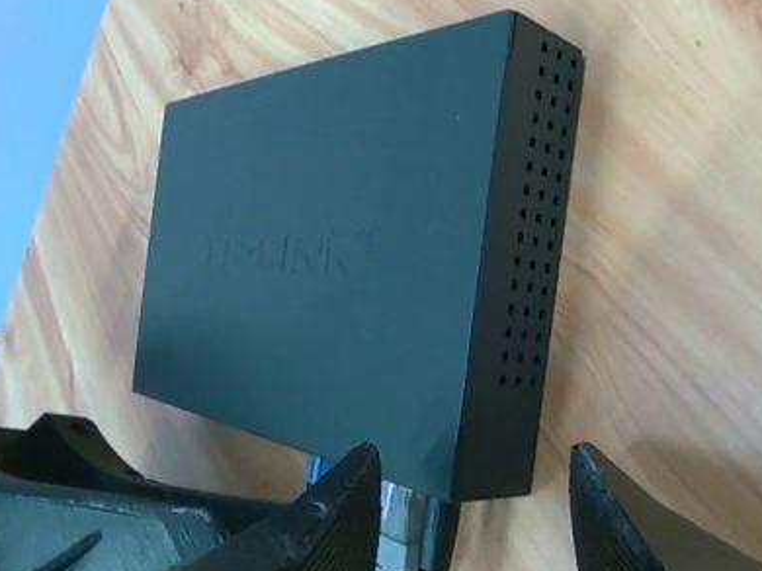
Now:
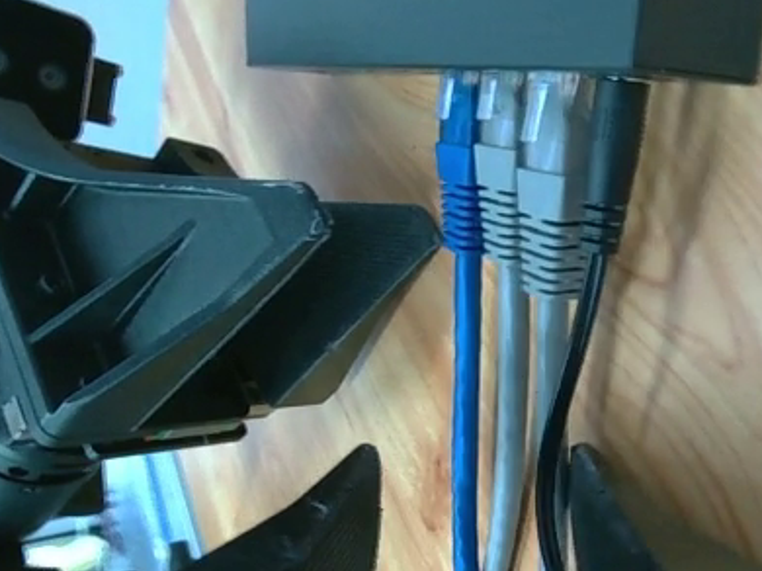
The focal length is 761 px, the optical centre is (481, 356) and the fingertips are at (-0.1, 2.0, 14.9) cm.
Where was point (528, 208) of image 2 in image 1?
[382, 561]
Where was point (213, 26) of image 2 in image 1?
[77, 309]
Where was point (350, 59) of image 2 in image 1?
[233, 420]
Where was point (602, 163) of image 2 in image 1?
[431, 544]
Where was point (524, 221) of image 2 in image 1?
[376, 569]
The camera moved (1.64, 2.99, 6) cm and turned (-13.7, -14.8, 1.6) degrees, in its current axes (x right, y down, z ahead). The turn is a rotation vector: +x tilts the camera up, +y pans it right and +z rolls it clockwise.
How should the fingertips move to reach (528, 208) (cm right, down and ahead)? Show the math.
In image 1: (382, 561)
Lens distortion: small
With the camera's turn undone = (382, 561) rotated by (13.7, 14.8, -1.6) degrees = (584, 373)
Disparity in y = 373 - 208 = 165 px
Pixels from centre = 373 - 356 = 17 px
Depth = (focal length × move down - pixels from centre × move ahead) / disparity = (761 × 2.99 - 17 × 6) / 165 = (2275.39 - 102) / 165 = 2173.39 / 165 = 13.2 cm
Right of the camera = (x - centre x) × depth / focal length = (528 - 481) × 13.2 / 761 = 0.8 cm
Down from the camera = (y - centre y) × depth / focal length = (208 - 356) × 13.2 / 761 = -2.6 cm
From the fingertips = (right, down, depth) - fingertips = (0.8, -2.6, 13.2) - (-0.1, 2.0, 14.9) = (0.9, -4.6, -1.7) cm
Between the fingers? no
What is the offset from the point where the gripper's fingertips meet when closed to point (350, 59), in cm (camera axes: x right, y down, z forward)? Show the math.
In image 1: (233, 420)
Lens distortion: small
With the camera's turn undone = (233, 420) rotated by (13.7, 14.8, -1.6) degrees = (437, 241)
Disparity in y = 241 - 59 = 182 px
Pixels from centre = 241 - 356 = -115 px
Depth = (focal length × move down - pixels from centre × move ahead) / disparity = (761 × 2.99 - (-115) × 6) / 182 = (2275.39 - (-690)) / 182 = 2965.39 / 182 = 16.3 cm
Right of the camera = (x - centre x) × depth / focal length = (350 - 481) × 16.3 / 761 = -2.8 cm
Down from the camera = (y - centre y) × depth / focal length = (59 - 356) × 16.3 / 761 = -6.4 cm
From the fingertips = (right, down, depth) - fingertips = (-2.8, -6.4, 16.3) - (-0.1, 2.0, 14.9) = (-2.7, -8.4, 1.4) cm
Between the fingers? no
